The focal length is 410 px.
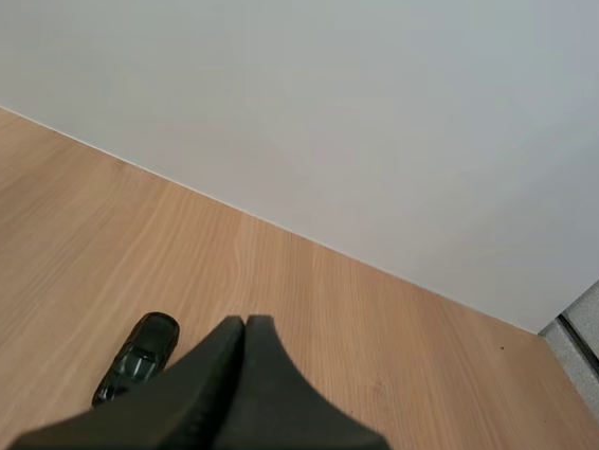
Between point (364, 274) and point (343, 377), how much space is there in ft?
0.501

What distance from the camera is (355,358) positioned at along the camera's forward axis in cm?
34.8

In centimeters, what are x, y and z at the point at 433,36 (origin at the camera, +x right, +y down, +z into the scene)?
(11.3, -16.0, 34.4)

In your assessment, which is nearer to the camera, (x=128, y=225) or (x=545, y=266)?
(x=128, y=225)

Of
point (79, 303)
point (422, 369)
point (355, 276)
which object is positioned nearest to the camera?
point (79, 303)

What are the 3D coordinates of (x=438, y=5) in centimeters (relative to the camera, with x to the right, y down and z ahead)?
(11.3, -17.9, 33.1)

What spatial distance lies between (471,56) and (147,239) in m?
0.319

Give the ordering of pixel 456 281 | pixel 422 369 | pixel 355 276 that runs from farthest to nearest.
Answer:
pixel 456 281 > pixel 355 276 > pixel 422 369

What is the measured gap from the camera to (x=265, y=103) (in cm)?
37.8

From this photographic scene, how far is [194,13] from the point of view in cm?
33.6

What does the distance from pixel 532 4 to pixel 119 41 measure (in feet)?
1.141

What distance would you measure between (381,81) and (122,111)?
0.244m

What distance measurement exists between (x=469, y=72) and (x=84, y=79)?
347 millimetres

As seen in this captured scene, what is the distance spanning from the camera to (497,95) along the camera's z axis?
372 mm

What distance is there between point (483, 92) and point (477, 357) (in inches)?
10.58

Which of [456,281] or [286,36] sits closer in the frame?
[286,36]

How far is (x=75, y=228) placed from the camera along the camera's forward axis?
1.030 ft

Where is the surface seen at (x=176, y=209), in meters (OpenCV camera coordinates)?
(-0.118, -0.015, 0.392)

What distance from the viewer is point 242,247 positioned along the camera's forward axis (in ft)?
1.295

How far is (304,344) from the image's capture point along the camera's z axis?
33.3cm

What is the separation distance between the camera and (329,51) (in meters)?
0.352

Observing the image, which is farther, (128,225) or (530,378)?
(530,378)

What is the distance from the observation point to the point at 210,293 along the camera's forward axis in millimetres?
328
